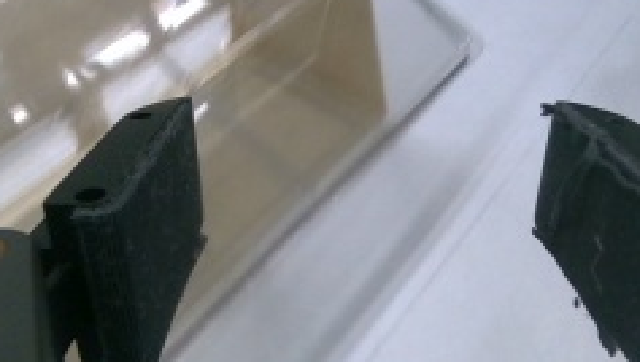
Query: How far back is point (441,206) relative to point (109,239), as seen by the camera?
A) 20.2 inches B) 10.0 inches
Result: B)
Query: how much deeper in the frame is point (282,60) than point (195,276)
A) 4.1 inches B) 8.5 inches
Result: A)
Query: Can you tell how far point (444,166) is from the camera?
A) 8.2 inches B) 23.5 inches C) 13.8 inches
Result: C)
